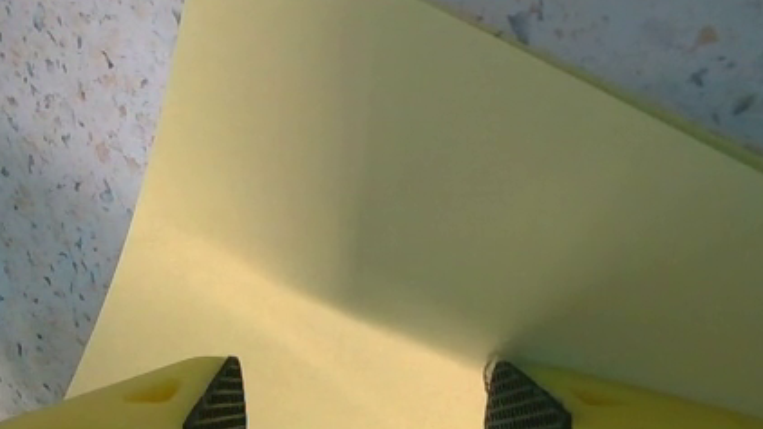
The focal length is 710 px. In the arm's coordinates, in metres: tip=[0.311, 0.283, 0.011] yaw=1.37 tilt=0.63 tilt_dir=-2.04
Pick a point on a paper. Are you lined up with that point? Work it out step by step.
Paper: pixel (387, 198)
Where the gripper would land, going straight down: (408, 363)
Gap right in the picture ≈ -0.003 m
Gap up in the picture ≈ 0.024 m
Picture right, in the arm's axes = (cos(yaw), sin(yaw)) = (cos(1.37), sin(1.37)) = (0.199, 0.980)
Picture up, in the arm's axes = (-sin(yaw), cos(yaw)) = (-0.980, 0.199)
Move = gap right × picture right + gap up × picture up = -0.003 × (0.199, 0.980) + 0.024 × (-0.980, 0.199) = (-0.024, 0.002) m
Target = tip + move = (0.311, 0.283) + (-0.024, 0.002) = (0.287, 0.285) m
Distance to move = √((-0.024)² + 0.002²) = 0.024 m
Lined up (within 0.02 m)? 0.024 ≥ 0.02, so no
